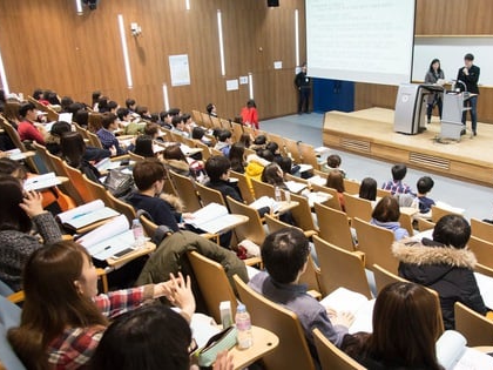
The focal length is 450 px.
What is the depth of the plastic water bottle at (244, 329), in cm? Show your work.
Endpoints: (240, 303), (245, 349)
True size ≈ 20.6 cm
Size in the image = √((245 − 240)² + (349 − 303)²) = 46 px
Distance from the camera = focal length × true size / size in the image = 450 × 20.6 / 46 = 201.5 cm
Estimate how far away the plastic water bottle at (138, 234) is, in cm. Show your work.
Endpoints: (136, 218), (141, 246)
True size ≈ 19.7 cm
Size in the image = √((141 − 136)² + (246 − 218)²) = 28 px
Distance from the camera = focal length × true size / size in the image = 450 × 19.7 / 28 = 316.6 cm
